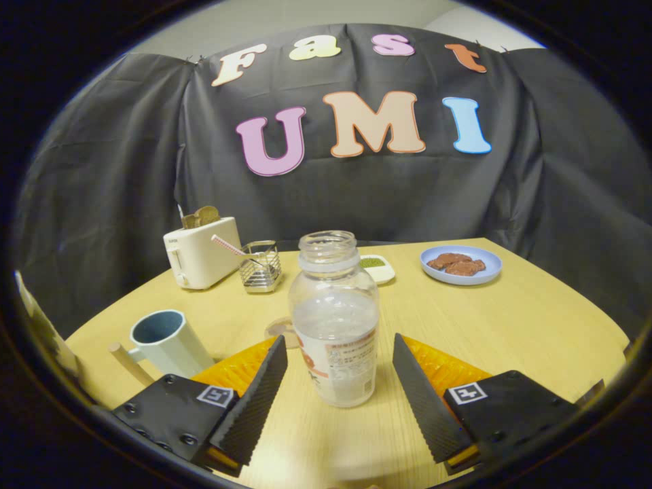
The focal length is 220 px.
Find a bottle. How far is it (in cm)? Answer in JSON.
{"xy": [335, 293], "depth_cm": 13.0}
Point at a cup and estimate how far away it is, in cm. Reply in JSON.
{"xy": [184, 354], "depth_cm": 15.1}
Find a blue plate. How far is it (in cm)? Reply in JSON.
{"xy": [477, 253], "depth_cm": 46.5}
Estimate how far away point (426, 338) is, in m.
0.26
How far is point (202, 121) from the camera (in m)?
0.68
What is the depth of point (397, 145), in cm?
66.9
